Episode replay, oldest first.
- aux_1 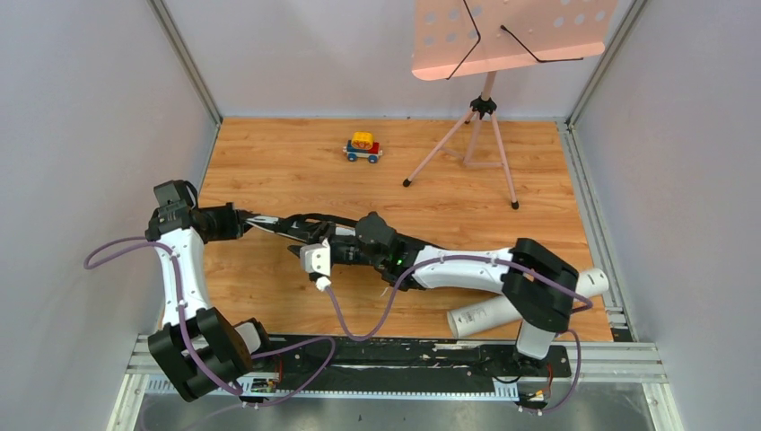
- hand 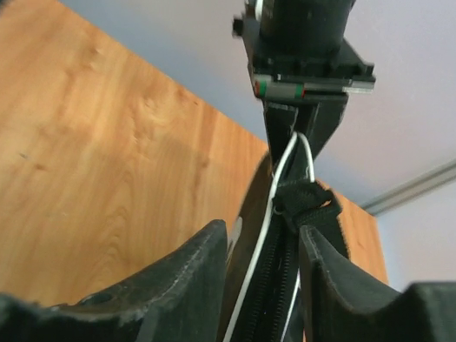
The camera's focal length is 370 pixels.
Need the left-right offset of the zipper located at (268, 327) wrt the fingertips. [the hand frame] 2mm to the right
